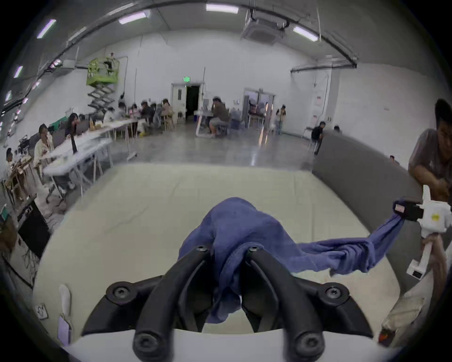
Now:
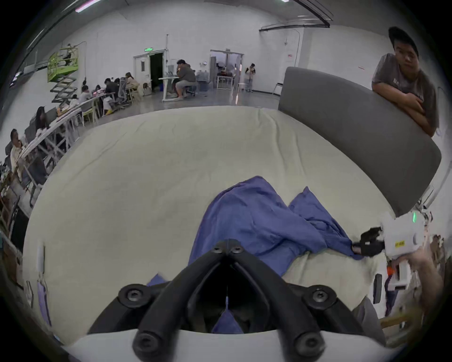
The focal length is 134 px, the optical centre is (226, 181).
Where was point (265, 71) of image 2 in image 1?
[295, 113]
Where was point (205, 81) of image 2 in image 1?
[237, 120]
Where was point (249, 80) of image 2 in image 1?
[280, 121]
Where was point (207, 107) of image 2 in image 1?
[243, 170]
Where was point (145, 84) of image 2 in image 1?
[179, 113]
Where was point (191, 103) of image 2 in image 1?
[223, 143]
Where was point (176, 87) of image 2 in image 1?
[210, 124]
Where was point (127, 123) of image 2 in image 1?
[161, 175]
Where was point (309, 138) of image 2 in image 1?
[339, 218]
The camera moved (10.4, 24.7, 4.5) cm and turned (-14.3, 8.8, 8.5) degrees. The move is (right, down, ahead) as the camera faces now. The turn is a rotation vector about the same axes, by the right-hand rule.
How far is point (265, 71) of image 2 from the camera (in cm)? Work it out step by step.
In image 1: (295, 113)
Lens distortion: too large to triangulate
Depth by eye ≈ 555.1 cm
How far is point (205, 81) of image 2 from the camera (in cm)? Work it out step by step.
In image 1: (237, 120)
Lens distortion: too large to triangulate
Depth by eye ≈ 458.3 cm
